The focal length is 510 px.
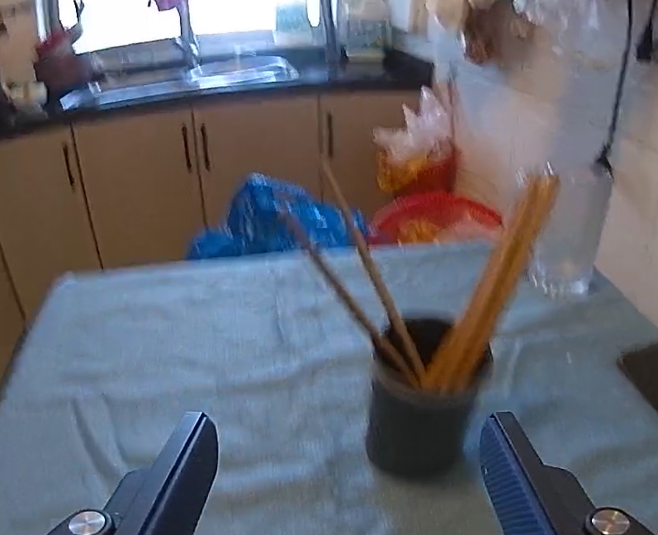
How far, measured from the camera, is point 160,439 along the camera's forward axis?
37.7 cm

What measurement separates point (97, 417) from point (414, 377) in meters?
0.272

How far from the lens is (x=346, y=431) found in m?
0.389

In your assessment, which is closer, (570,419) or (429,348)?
(429,348)

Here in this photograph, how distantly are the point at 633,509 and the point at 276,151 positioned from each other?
1.330 metres

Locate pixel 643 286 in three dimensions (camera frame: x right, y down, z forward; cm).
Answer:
(48.1, 2.4, 67.1)

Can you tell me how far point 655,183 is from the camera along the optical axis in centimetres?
62.2

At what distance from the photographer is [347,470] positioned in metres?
0.355

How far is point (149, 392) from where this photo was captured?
426 mm

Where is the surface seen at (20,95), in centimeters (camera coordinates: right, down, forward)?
(-102.0, -57.4, 138.1)

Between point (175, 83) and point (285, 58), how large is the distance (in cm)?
52.8

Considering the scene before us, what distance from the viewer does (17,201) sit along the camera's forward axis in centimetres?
136.4

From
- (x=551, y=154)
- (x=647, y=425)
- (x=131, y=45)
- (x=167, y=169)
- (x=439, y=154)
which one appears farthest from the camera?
(x=131, y=45)

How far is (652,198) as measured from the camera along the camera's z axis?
630mm

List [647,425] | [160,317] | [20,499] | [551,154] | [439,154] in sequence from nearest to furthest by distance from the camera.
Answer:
1. [20,499]
2. [647,425]
3. [160,317]
4. [551,154]
5. [439,154]

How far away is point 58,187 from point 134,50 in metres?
0.728

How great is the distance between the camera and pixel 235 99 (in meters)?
1.370

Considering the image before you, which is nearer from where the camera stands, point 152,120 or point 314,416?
point 314,416

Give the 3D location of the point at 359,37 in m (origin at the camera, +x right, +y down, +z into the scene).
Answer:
(0.105, -0.842, 1.721)

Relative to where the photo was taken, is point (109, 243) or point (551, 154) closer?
point (551, 154)

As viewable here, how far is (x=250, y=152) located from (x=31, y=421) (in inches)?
45.87

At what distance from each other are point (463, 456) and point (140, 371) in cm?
29.9

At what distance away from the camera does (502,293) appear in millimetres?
321
